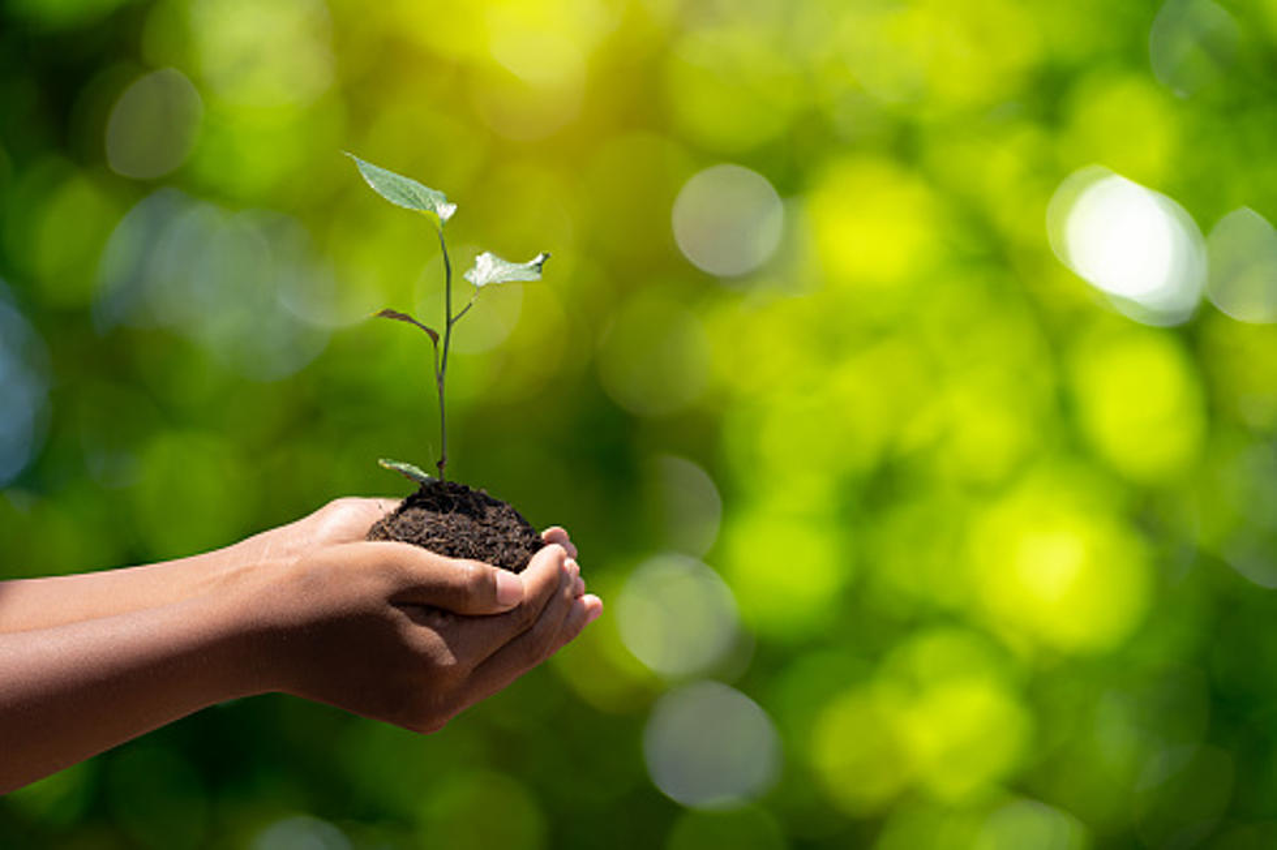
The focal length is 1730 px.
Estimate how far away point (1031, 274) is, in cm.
104.1
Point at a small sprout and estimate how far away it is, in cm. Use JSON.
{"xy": [476, 275], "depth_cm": 81.2}
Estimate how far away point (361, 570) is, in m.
0.730
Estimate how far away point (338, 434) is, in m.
1.064
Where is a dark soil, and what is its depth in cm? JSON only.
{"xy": [462, 526], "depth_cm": 78.7}
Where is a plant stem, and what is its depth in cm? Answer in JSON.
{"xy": [442, 363], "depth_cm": 83.9}
